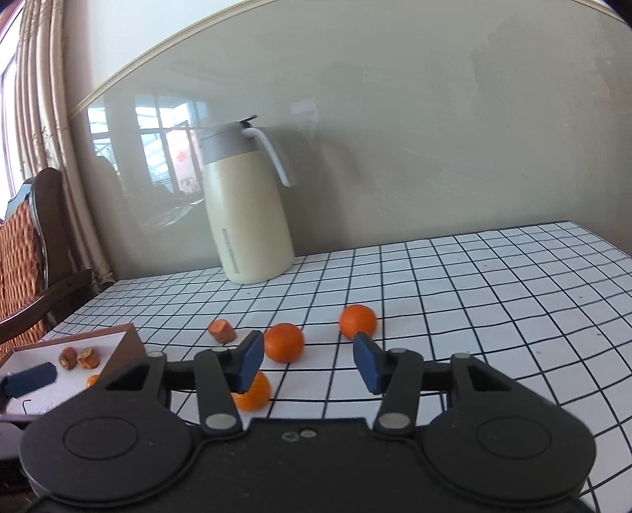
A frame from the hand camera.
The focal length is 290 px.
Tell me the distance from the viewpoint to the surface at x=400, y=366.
8.3 cm
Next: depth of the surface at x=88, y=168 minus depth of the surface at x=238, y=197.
19.9 cm
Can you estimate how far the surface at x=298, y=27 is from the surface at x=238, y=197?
36.6 cm
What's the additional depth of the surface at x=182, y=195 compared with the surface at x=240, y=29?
17.1 cm
